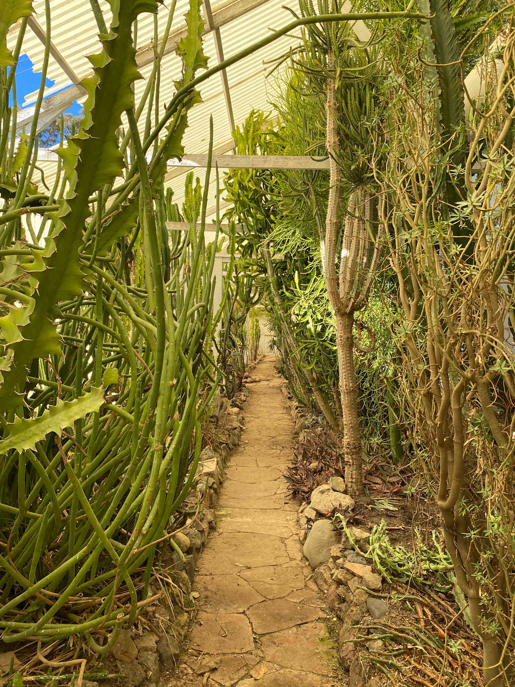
The 3D distance between the gray rock at <320, 543> and the spot at pixel <0, 99> comes to 3.22 metres.
From the camera's viewpoint, the closer of the spot at pixel <102, 127> and the gray rock at <320, 543> is the spot at pixel <102, 127>.
Of the spot at pixel <0, 99> and the spot at pixel <57, 114>, the camera is farther from the spot at pixel <57, 114>.
The spot at pixel <3, 374> sits 2.50 metres from the camera.
From the spot at pixel <102, 127> to the spot at pixel <57, 114> it is 4.01 metres.
